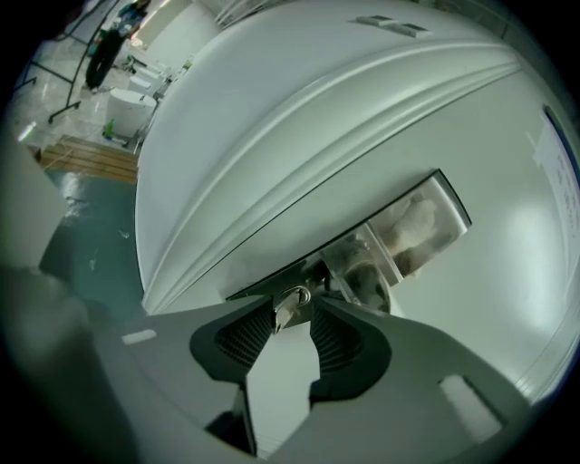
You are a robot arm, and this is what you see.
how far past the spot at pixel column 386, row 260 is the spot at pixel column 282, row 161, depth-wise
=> The spot at pixel column 282, row 161 is farther from the camera than the spot at pixel column 386, row 260 by 46 millimeters.
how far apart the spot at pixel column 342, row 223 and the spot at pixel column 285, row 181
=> The spot at pixel column 285, row 181 lies at a distance from the spot at pixel column 342, row 223 of about 77 millimeters.
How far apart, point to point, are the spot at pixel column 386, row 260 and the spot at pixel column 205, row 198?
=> Measured in 3D, the distance from the spot at pixel column 386, row 260 to the spot at pixel column 205, row 198 is 256 millimeters.
